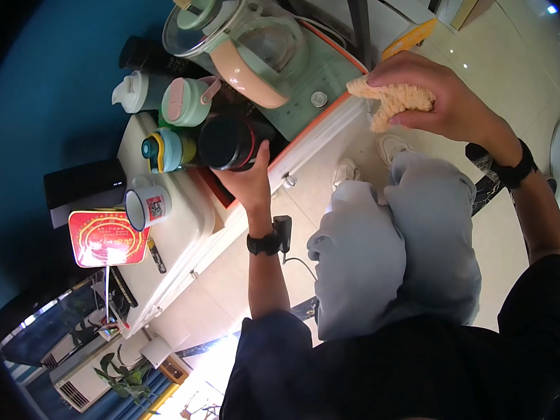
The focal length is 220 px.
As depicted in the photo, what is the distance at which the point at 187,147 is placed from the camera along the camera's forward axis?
338 millimetres

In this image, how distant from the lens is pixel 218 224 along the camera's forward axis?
1.625 ft

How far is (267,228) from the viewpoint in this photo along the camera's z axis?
1.182ft

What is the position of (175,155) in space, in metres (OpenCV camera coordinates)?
(-0.169, -0.086, 0.308)

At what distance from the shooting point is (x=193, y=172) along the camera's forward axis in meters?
0.40

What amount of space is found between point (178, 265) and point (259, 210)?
0.25 meters

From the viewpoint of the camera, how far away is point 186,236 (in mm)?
378

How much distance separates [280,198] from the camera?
0.82 metres

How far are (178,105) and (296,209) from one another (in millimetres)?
579

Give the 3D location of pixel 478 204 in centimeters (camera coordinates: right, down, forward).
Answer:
(71.1, -2.4, 52.8)

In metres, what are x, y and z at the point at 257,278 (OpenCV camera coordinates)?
(-0.041, 0.120, 0.367)

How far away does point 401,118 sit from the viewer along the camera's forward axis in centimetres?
17.8

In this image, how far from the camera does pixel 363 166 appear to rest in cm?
67.8

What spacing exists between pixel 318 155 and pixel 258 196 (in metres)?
0.45

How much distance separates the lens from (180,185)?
1.213 ft
